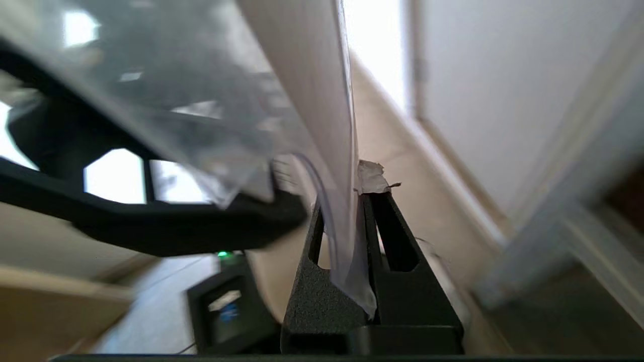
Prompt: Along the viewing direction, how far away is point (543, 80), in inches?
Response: 22.1 in

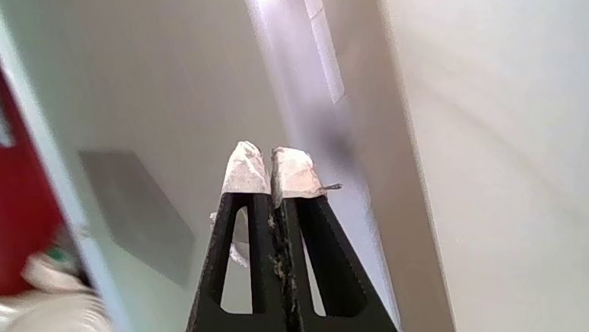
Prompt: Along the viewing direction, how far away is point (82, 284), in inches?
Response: 26.8 in

